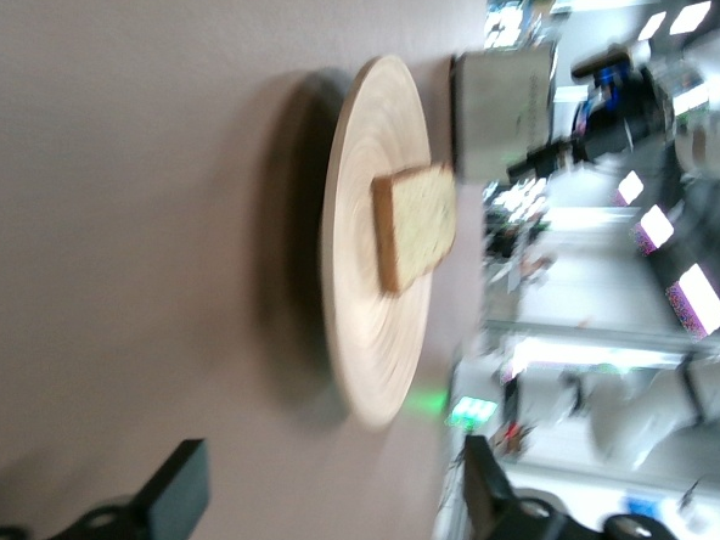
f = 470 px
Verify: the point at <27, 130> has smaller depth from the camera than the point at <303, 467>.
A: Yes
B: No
A: Yes

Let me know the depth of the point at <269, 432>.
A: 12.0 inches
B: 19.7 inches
A: 12.0 inches

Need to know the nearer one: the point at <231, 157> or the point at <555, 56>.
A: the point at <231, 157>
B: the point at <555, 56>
A: the point at <231, 157>

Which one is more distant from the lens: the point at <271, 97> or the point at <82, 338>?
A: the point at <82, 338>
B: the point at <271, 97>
B: the point at <271, 97>

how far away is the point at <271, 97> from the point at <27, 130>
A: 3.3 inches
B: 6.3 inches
B: 6.3 inches

